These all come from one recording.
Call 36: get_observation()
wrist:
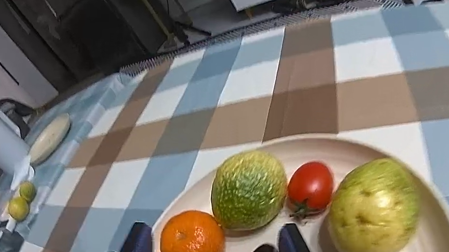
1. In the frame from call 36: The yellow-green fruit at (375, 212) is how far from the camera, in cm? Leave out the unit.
12
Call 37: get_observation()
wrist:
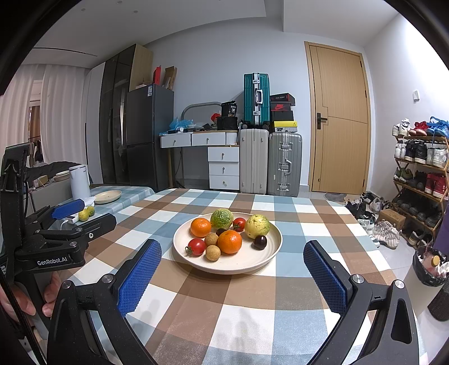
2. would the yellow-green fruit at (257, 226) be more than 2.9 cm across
Yes.
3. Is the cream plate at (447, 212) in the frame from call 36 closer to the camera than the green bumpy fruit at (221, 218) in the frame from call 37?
Yes.
